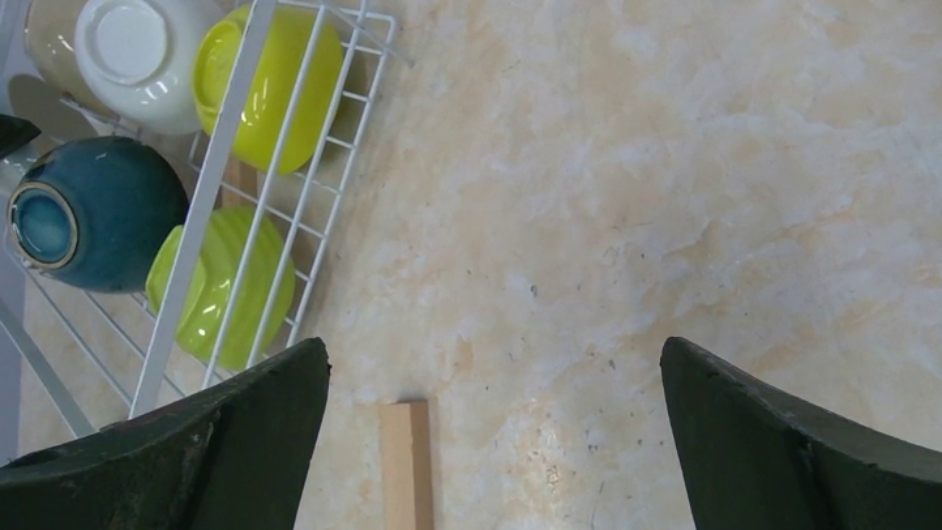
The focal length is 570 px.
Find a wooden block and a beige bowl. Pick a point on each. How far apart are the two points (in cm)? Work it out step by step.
Wooden block: at (406, 448), depth ≈ 31.3 cm
Beige bowl: at (58, 4), depth ≈ 42.4 cm
Offset across the image ≈ 41.5 cm
Depth offset = 42.4 − 31.3 = 11.1 cm
Straight-line distance = √(offset across the image² + depth offset²) = √(41.5² + 11.1²) = 43.0 cm
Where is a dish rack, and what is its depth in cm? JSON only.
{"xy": [111, 321], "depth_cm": 53.6}
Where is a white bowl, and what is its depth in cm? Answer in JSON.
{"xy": [145, 17], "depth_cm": 37.6}
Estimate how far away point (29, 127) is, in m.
0.400
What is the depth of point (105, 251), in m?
0.390
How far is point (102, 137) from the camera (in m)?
0.416
